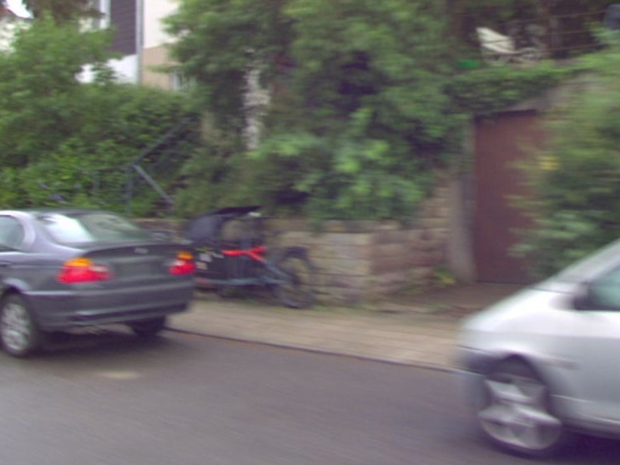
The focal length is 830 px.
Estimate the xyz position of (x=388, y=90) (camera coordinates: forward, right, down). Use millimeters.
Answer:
(10825, 1035, -1808)

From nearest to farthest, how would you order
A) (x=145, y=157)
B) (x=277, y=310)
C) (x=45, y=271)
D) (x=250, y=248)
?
(x=45, y=271) < (x=277, y=310) < (x=250, y=248) < (x=145, y=157)

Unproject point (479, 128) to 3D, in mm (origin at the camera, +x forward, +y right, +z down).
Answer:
(12351, 2548, -1525)

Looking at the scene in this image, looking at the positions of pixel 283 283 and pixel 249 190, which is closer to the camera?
pixel 283 283

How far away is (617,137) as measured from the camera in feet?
26.1

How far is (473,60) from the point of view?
483 inches

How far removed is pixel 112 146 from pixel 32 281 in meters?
8.82

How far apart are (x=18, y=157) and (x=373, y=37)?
878cm

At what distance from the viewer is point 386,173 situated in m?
10.7

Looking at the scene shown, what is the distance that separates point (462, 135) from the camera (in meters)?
12.3

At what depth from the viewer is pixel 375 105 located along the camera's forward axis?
1059cm

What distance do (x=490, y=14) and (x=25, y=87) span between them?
856 cm

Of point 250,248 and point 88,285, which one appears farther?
point 250,248

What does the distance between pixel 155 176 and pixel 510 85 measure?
8.06 metres

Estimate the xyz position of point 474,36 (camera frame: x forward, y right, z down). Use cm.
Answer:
(1570, 316, -366)

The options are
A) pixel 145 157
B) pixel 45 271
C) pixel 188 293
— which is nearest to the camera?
pixel 45 271

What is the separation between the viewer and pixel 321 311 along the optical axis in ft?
33.1

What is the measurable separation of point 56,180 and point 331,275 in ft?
22.9

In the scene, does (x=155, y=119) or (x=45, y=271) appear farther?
(x=155, y=119)

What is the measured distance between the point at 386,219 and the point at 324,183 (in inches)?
36.3

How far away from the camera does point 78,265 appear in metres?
7.95

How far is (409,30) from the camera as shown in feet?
37.6

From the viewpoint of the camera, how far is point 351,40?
10.3 meters
